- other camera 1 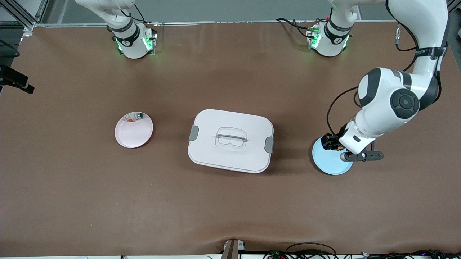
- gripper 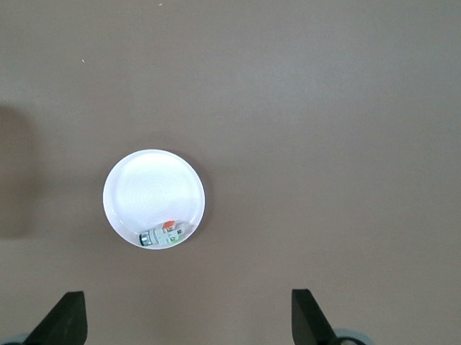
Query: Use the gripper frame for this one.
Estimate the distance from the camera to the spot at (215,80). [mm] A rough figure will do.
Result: Around 608 mm
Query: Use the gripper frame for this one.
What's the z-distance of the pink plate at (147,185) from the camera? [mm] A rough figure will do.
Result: Around 628 mm
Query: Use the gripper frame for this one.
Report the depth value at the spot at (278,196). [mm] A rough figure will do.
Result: Around 642 mm
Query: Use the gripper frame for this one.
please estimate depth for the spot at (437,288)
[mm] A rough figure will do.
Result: Around 674 mm
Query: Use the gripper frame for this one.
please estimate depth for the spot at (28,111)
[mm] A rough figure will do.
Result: Around 609 mm
